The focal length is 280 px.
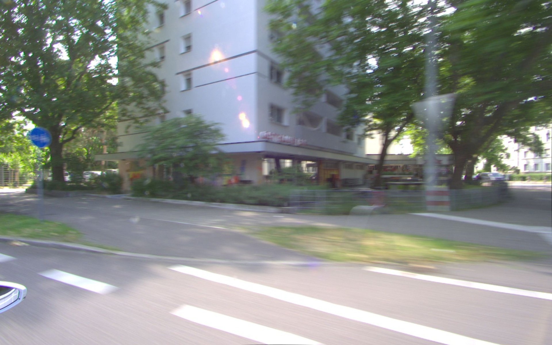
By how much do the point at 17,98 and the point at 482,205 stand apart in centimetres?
2257

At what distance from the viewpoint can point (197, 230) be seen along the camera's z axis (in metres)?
7.52

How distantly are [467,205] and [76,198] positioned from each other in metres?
20.7

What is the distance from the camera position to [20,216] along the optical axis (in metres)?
10.1

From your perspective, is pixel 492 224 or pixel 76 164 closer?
pixel 492 224

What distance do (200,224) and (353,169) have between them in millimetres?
29769

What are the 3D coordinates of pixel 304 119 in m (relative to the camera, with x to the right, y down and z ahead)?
(2.58, -5.23, 26.22)

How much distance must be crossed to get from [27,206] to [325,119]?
869 inches

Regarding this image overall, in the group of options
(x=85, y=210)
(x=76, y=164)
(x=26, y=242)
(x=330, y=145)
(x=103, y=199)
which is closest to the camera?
(x=26, y=242)

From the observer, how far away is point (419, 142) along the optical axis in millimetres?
35683

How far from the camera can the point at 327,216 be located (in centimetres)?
974

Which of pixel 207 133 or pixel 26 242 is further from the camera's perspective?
pixel 207 133

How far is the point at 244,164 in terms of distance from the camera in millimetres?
18831

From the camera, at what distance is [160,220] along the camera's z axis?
9110mm

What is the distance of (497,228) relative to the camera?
8.03 meters

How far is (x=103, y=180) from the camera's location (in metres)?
17.5

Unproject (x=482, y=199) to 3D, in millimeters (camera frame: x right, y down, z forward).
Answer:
(10592, 1046, 14481)

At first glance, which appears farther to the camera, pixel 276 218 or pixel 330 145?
pixel 330 145

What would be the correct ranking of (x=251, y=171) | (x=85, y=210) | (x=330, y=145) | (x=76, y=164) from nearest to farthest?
(x=85, y=210)
(x=251, y=171)
(x=76, y=164)
(x=330, y=145)

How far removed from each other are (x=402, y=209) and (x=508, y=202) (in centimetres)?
836

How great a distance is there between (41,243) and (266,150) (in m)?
11.2

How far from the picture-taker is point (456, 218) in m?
9.74

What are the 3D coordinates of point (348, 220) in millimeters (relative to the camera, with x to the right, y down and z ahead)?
(2332, 1305, 9068)
